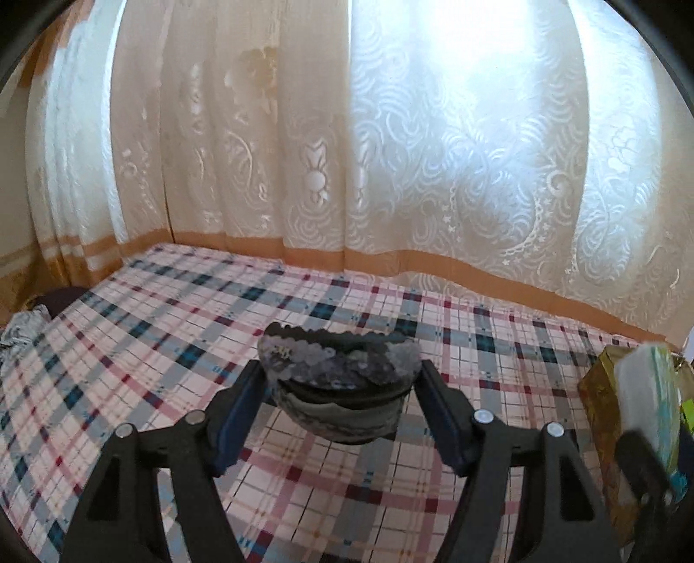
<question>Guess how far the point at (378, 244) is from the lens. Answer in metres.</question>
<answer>about 0.302m</answer>
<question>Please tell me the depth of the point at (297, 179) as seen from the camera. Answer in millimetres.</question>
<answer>about 278mm</answer>
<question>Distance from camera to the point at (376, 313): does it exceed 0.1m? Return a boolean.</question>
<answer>true</answer>
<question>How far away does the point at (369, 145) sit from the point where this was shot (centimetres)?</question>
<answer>about 23.2cm</answer>
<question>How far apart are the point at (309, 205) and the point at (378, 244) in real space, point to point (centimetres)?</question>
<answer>about 9.3cm</answer>
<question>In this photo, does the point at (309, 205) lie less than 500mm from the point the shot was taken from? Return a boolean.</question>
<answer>true</answer>
